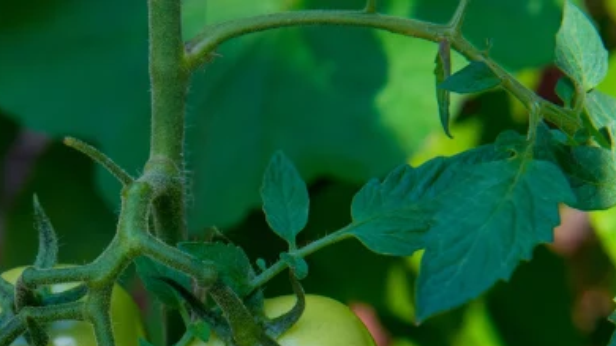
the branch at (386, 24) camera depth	41.1 cm.
